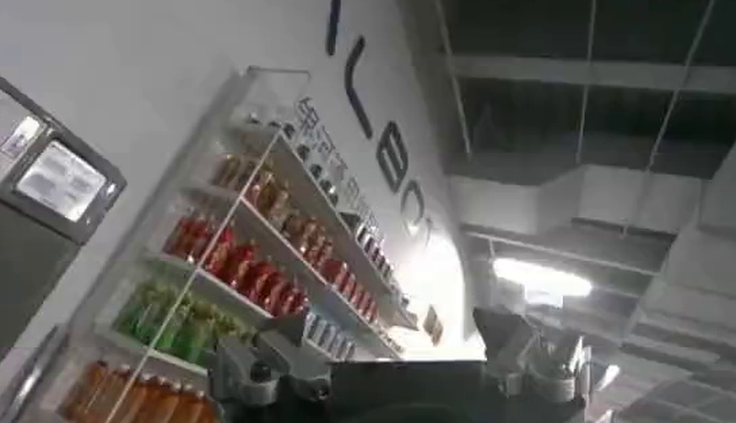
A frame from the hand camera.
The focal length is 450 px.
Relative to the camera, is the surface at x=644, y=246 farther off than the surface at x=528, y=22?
Yes.
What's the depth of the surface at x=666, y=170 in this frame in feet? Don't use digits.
Thirteen feet.
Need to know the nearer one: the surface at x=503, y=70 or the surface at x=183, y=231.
The surface at x=183, y=231.
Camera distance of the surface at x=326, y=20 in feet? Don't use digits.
Nine feet.
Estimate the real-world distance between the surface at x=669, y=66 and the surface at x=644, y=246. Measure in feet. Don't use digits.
Nine feet.
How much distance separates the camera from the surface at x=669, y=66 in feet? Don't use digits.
Ten feet.
